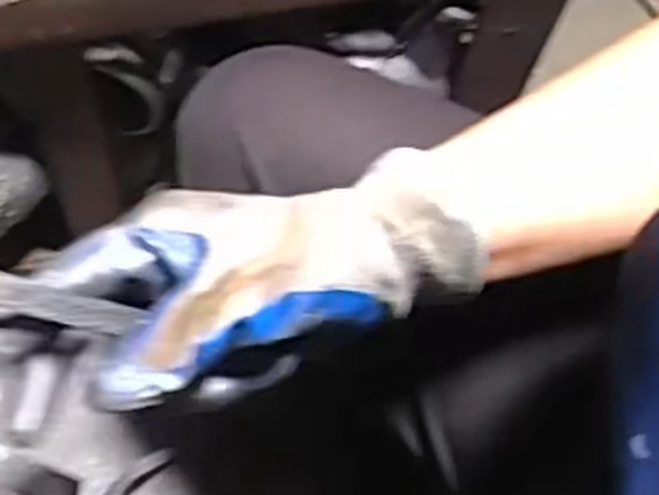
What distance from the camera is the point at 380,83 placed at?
0.54 metres

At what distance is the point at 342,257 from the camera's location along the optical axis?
0.35m

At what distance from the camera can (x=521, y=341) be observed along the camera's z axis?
1.599 feet

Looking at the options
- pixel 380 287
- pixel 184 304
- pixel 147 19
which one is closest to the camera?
pixel 184 304

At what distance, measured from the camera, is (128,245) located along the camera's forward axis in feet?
1.14

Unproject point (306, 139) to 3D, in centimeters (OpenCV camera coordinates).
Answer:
(-1.2, -5.4, 50.4)

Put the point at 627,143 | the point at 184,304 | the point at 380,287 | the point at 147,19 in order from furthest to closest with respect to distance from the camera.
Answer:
the point at 147,19 > the point at 627,143 > the point at 380,287 > the point at 184,304

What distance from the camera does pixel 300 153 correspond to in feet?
1.64

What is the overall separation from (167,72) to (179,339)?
1.009 ft

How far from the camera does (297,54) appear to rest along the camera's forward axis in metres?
0.55

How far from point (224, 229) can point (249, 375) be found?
0.05 metres

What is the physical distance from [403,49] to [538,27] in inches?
3.03

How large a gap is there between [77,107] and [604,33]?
752 mm

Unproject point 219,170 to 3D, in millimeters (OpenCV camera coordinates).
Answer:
(-56, -39, 503)

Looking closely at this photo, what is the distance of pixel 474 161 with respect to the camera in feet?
1.29

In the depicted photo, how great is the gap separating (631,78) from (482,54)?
199mm

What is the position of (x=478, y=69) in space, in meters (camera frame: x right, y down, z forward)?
(0.087, -0.106, 0.612)

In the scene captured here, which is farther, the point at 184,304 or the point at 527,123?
the point at 527,123

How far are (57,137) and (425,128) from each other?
9.51 inches

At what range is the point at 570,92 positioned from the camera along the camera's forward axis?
41.2 centimetres

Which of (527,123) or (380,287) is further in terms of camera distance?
(527,123)

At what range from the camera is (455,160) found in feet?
1.28
